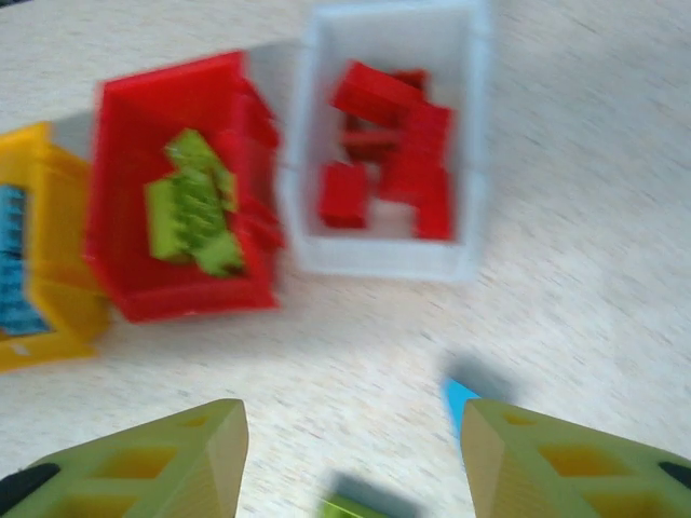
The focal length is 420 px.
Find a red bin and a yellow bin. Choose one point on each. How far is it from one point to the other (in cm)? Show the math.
Red bin: pixel (178, 297), depth ≈ 29.9 cm
Yellow bin: pixel (43, 345), depth ≈ 31.8 cm
Difference in the image plane ≈ 11.8 cm
Depth difference = 31.8 - 29.9 = 1.9 cm
Distance = sqrt(difference in the image plane^2 + depth difference^2) = sqrt(11.8^2 + 1.9^2) = 12.0 cm
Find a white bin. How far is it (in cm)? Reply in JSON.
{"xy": [378, 260], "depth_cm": 27.8}
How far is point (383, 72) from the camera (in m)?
0.299
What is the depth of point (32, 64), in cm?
45.9
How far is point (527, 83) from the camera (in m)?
0.327
